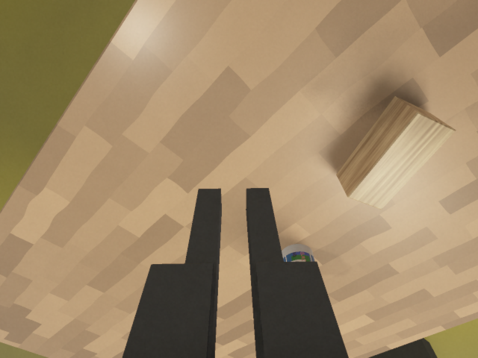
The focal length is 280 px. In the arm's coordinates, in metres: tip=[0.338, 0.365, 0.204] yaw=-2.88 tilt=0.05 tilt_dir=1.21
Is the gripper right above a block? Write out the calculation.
Block: pixel (392, 153)
Going straight down, the gripper lands at: (237, 94)
Gap right in the image ≈ 0.157 m
Gap up in the image ≈ -0.043 m
Image right, in the arm's axes = (cos(yaw), sin(yaw)) = (cos(-2.88), sin(-2.88)) = (-0.966, -0.259)
Image up, in the arm's axes = (-sin(yaw), cos(yaw)) = (0.259, -0.966)
Move = gap right × image right + gap up × image up = 0.157 × (-0.966, -0.259) + (-0.043) × (0.259, -0.966) = (-0.163, 0.001) m
Goal = tip + move = (0.338, 0.365) + (-0.163, 0.001) = (0.175, 0.366) m
Distance to move = √((-0.163)² + 0.001²) = 0.163 m
Lined up (within 0.02 m)? 0.163 ≥ 0.02, so no
